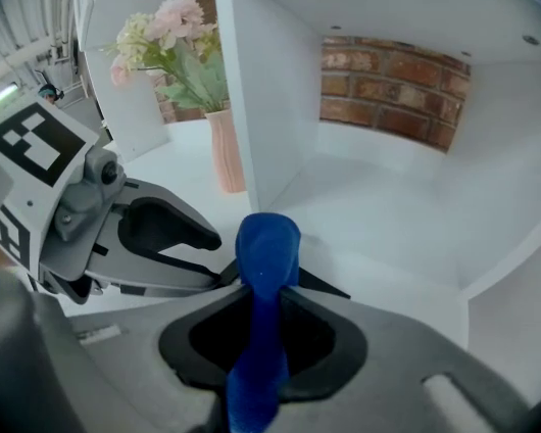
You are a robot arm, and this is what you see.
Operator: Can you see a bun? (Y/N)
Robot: N
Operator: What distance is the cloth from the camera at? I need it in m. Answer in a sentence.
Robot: I'd say 0.119 m.
